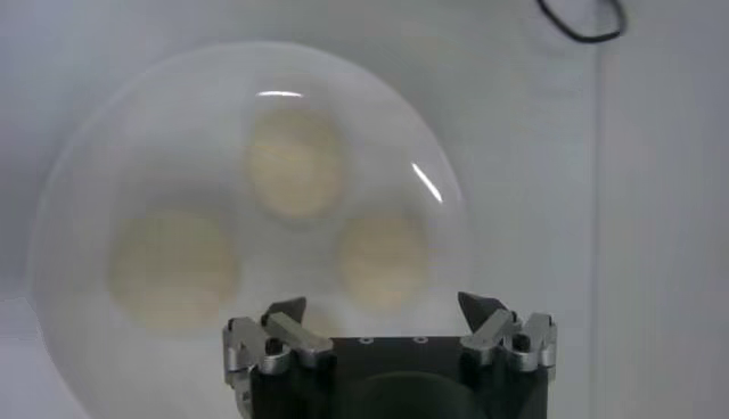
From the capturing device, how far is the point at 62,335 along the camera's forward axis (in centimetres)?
23.2

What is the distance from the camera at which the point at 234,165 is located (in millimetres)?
280

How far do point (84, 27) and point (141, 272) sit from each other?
17.1 centimetres

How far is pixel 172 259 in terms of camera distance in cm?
26.3

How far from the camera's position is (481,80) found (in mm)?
379

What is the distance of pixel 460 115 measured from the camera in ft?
1.205

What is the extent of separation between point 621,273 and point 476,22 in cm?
33.5

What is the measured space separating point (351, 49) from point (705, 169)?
0.521m

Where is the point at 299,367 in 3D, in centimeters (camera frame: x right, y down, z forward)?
(-2.7, 5.9, 14.6)

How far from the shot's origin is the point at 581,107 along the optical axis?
0.431 metres

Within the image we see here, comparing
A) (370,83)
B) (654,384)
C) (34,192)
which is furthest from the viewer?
(654,384)

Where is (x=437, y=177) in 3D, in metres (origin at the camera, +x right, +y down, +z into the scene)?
(0.062, -0.035, 0.330)

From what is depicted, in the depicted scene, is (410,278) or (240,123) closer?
(240,123)

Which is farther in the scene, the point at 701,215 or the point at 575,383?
the point at 701,215

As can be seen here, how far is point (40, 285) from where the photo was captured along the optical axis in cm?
22.6

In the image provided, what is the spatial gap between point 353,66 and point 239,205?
0.460ft

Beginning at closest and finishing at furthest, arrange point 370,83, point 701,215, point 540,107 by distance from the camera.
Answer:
point 370,83 → point 540,107 → point 701,215

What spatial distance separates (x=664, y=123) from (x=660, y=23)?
0.132 metres

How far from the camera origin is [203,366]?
10.56 inches

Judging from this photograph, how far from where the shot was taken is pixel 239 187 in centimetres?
28.2

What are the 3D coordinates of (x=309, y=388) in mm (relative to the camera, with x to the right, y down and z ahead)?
(-21, 62, 135)

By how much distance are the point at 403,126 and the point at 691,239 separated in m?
0.455
